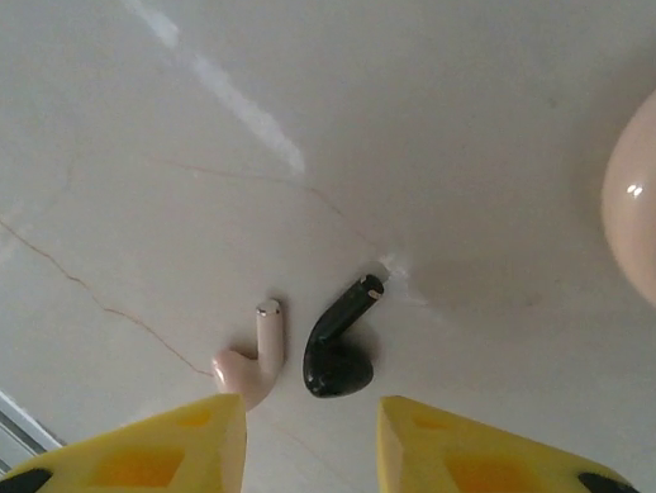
dist point (x=536, y=148) to point (x=359, y=478) (inches)? A rough figure will do.
Answer: 4 inches
Which is nearer in depth, point (x=198, y=285) or point (x=440, y=10)?
Answer: Pretty sure it's point (x=440, y=10).
Say the depth of point (x=536, y=148). (Unit: inches) A rough figure will do.
Answer: Roughly 4 inches from the viewpoint.
What's the camera depth reading for point (x=626, y=24) (inches)? A rough figure will do.
Answer: The depth is 3 inches.
Is the camera closer to point (x=185, y=470) than to point (x=166, y=255)? (yes/no)
Answer: Yes.
Let me check the distance from point (x=185, y=470) to point (x=198, y=285). (Unit: inches) A rough figure will do.
Answer: Somewhere around 3 inches.
How far is point (x=166, y=255) from point (x=440, y=10) (inches)? A rough figure will do.
Answer: Straight line: 3 inches.
What's the camera's distance to point (x=359, y=478) (inches)? A rough figure will do.
Answer: I'd estimate 6 inches.
